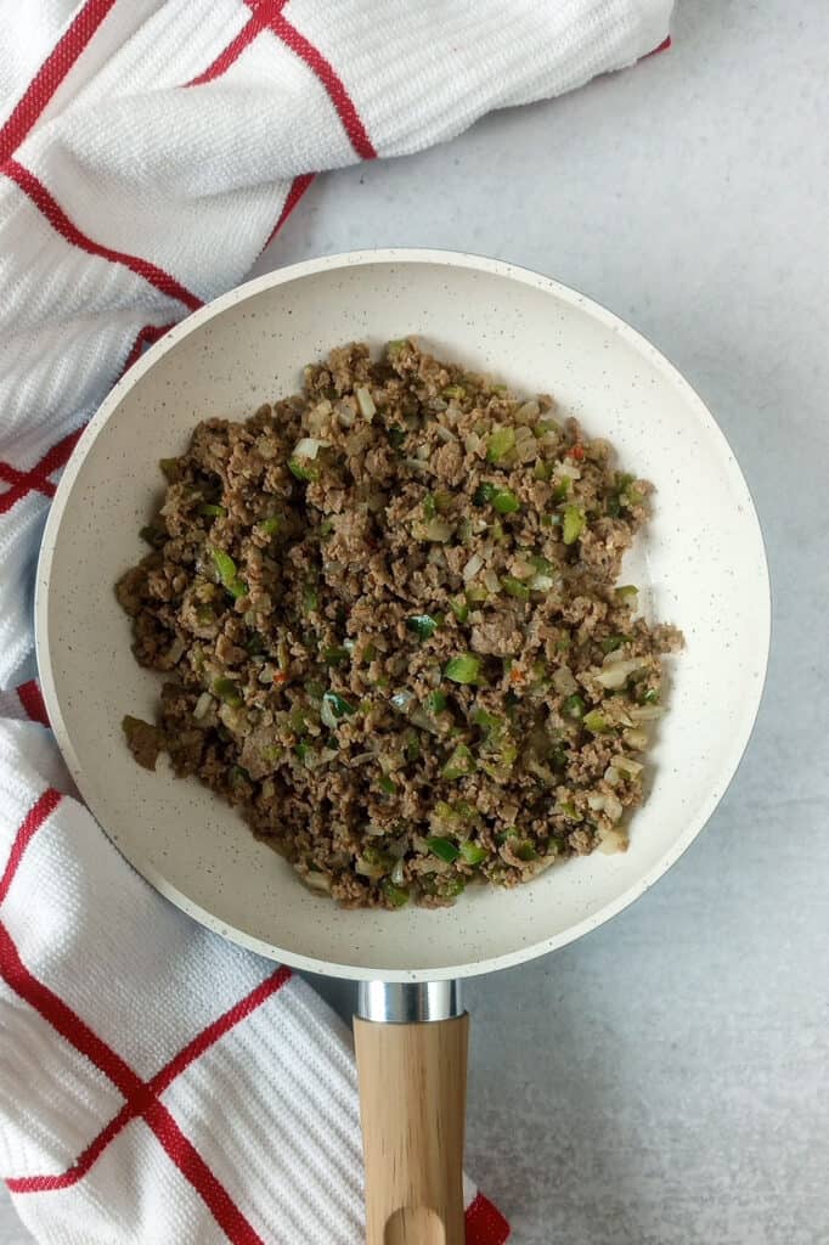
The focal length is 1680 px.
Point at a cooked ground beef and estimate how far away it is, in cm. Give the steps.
Pixel: (401, 629)
Opposite edges: (261, 410), (551, 863)
Size in the image = √((551 − 261)² + (863 − 410)²) = 538 px
Real size ≈ 19.0 cm
Depth = focal length × real size ÷ size in the image = 1680 × 19.0 ÷ 538 = 59.3 cm
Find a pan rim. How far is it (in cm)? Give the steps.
Pixel: (449, 263)
Opposite edges: (254, 277), (573, 940)
Size in the image = √((573 − 254)² + (940 − 277)²) = 736 px
Real size ≈ 25.0 cm
Depth = focal length × real size ÷ size in the image = 1680 × 25.0 ÷ 736 = 57.1 cm
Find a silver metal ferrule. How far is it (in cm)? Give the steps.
Pixel: (409, 1001)
Opposite edges: (357, 1002), (460, 1000)
Size in the image = √((460 − 357)² + (1002 − 1000)²) = 103 px
Real size ≈ 3.5 cm
Depth = focal length × real size ÷ size in the image = 1680 × 3.5 ÷ 103 = 57.1 cm
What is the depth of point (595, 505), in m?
0.599
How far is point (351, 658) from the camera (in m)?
0.589
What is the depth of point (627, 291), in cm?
63.5
